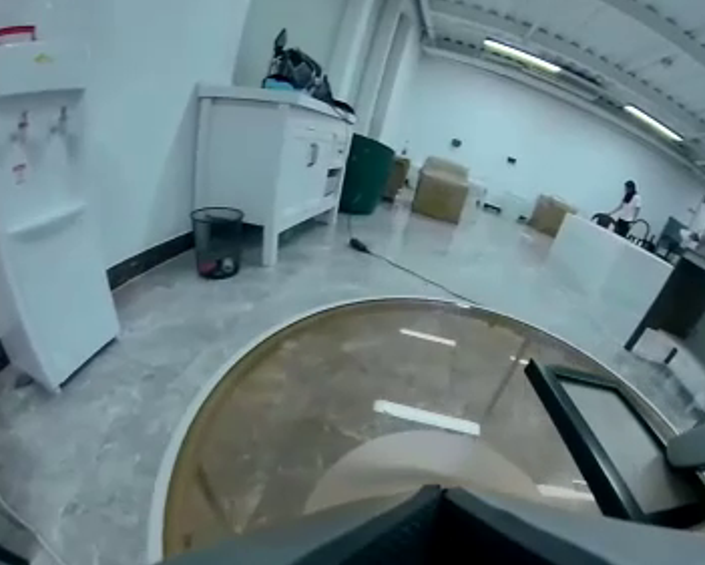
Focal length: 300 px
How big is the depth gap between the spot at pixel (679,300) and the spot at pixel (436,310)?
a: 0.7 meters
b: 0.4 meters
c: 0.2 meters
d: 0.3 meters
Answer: a
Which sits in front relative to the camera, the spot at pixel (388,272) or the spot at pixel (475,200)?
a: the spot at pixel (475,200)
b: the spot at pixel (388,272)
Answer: b
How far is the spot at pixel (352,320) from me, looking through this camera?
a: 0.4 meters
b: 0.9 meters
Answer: a
